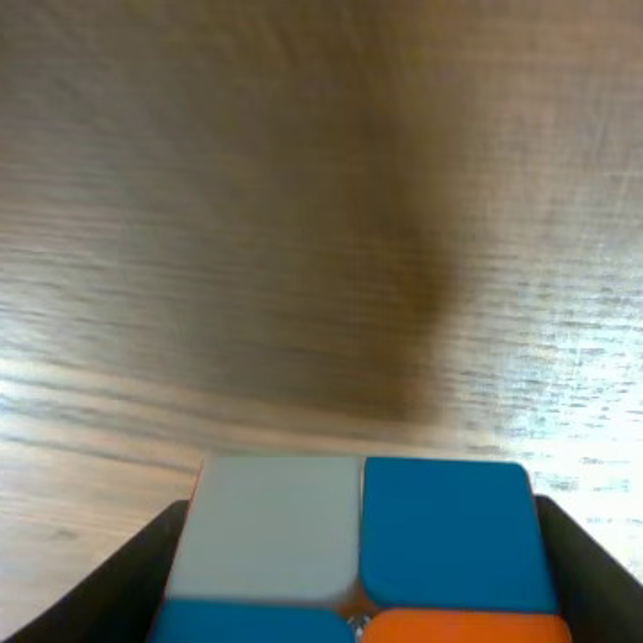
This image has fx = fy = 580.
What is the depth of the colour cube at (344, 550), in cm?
7.6
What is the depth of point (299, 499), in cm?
8.2
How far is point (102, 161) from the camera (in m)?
0.116
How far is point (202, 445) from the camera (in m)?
0.149
